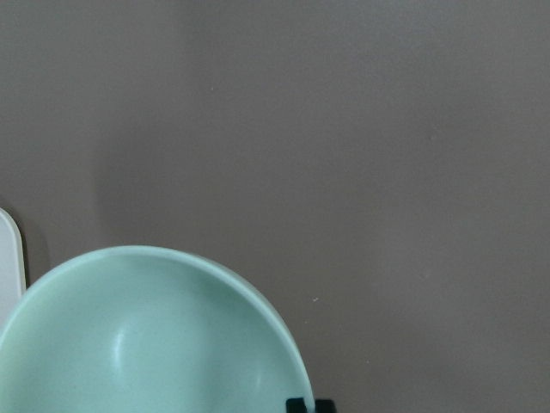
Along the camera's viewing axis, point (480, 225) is 266mm out.
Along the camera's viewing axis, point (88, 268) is 199mm out.
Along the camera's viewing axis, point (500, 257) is 265mm out.
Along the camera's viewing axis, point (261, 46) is 285mm out.
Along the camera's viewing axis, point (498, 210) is 264mm out.
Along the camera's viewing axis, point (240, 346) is 212mm out.
